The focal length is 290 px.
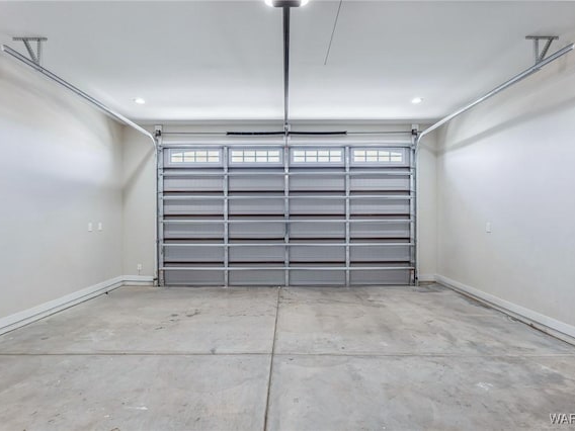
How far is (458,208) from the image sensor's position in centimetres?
503

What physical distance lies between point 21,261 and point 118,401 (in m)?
2.48

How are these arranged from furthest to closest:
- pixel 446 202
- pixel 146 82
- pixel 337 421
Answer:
pixel 446 202, pixel 146 82, pixel 337 421

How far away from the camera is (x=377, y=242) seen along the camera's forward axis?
5.57 metres

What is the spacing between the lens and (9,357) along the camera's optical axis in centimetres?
265

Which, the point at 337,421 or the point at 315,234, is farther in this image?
the point at 315,234

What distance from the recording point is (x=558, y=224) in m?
3.15

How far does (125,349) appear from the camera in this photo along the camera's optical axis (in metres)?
2.81

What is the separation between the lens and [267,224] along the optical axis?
5584 mm

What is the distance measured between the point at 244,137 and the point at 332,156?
1.73 metres

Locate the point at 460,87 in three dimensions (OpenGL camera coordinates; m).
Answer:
(2.37, 1.76, -4.06)

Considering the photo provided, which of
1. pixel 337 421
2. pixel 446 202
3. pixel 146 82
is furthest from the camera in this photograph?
pixel 446 202

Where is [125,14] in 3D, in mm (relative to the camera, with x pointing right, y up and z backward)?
(-1411, 1743, -2514)

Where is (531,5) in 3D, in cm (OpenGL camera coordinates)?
(203, 174, -247)

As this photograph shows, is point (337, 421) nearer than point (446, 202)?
Yes

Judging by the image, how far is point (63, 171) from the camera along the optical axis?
4.05m

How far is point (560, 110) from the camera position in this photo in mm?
3130

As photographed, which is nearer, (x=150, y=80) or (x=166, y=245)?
(x=150, y=80)

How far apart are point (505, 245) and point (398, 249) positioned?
6.11ft

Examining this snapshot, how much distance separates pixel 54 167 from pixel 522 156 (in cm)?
602

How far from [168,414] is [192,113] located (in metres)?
4.45

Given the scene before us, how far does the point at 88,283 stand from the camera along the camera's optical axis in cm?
458

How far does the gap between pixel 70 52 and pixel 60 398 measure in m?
3.29
